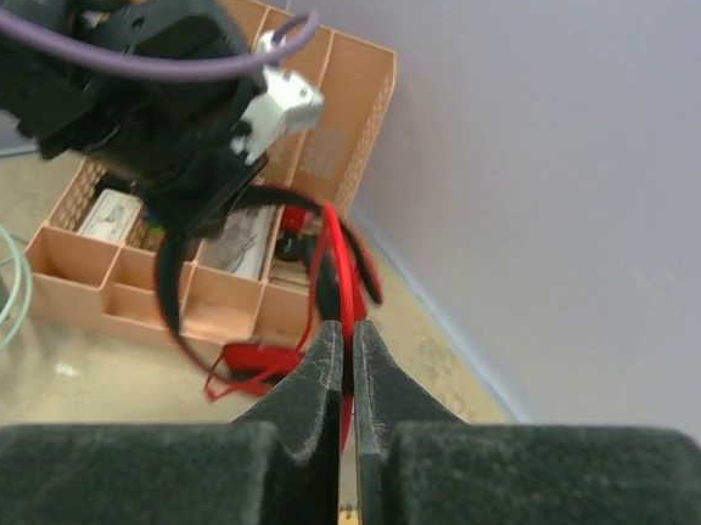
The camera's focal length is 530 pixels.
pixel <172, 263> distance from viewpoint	407 millimetres.
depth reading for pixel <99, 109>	300 millimetres.
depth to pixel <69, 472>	32 millimetres.
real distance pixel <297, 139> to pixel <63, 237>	332 millimetres.
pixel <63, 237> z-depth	567 millimetres.
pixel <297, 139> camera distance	752 millimetres.
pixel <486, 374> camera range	740 millimetres.
